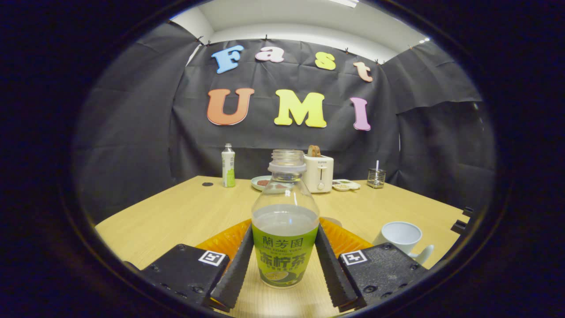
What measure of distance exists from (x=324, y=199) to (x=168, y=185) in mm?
887

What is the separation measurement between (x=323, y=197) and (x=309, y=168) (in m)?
0.144

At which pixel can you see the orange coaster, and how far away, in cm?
(225, 240), 9.2 cm

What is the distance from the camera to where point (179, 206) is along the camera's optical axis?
0.301 metres

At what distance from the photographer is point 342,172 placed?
3.021 feet

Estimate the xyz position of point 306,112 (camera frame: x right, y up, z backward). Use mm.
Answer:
(132, 367, -866)

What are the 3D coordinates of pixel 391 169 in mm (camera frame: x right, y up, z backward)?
(894, -78, -970)

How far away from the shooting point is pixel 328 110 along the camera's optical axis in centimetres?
88.5

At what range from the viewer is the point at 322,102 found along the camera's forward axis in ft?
2.876

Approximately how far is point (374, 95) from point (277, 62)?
843 mm

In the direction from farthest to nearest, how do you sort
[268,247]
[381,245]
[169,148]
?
[169,148], [268,247], [381,245]

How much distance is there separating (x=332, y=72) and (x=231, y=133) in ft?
3.079

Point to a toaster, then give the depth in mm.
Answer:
[318,172], 553 mm

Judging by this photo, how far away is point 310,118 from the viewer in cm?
87.0

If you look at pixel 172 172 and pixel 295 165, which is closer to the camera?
pixel 295 165

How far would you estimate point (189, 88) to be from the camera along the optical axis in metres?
0.674

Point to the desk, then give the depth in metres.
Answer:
(185,217), 0.253 metres

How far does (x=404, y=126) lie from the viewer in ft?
2.872

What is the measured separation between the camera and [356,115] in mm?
909

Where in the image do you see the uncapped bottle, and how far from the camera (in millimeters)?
[286,229], 98 millimeters

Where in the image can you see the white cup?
(400, 236)
